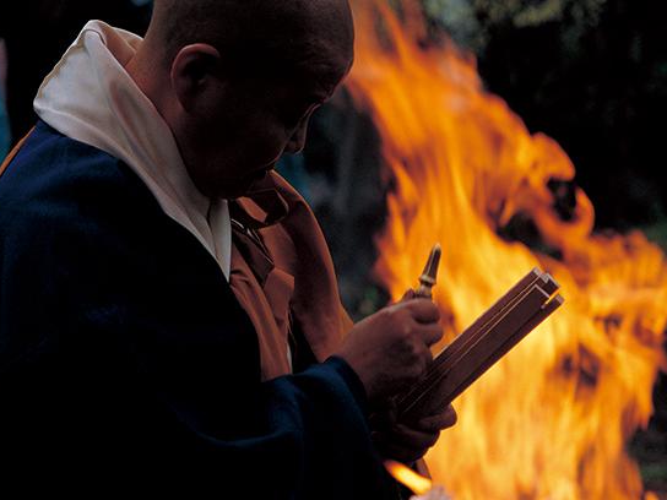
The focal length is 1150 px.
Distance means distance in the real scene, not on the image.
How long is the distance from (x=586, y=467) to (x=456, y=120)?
1.90 metres

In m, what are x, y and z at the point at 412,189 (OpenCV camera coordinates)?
(0.37, -0.29, 5.45)

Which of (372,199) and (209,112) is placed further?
(372,199)

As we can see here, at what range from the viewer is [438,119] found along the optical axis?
5.85m

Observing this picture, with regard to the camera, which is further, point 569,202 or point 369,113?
point 369,113

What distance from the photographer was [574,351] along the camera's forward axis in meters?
5.39

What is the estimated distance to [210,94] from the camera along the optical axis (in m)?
1.85

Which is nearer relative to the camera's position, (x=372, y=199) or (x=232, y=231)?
(x=232, y=231)

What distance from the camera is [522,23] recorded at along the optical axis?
7.00m

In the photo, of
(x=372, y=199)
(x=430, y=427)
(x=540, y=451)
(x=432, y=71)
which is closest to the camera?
(x=430, y=427)

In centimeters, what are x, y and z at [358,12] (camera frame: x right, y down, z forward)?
(14, -133, 649)

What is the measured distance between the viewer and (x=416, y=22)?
6610 mm

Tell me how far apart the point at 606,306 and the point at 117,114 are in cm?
394

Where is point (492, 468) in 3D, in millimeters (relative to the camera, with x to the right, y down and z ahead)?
(638, 879, 4633)

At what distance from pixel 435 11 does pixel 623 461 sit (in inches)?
114

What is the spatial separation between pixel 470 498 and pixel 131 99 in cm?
293

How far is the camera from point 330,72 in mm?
1881

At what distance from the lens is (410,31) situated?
6.47 m

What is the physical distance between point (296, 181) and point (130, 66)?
278 centimetres

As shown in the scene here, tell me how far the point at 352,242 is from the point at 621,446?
9.08 feet

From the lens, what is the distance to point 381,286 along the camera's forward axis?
746 centimetres

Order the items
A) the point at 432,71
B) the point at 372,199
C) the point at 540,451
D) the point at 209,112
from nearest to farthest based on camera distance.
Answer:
the point at 209,112 → the point at 540,451 → the point at 432,71 → the point at 372,199

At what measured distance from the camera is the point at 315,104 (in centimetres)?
193
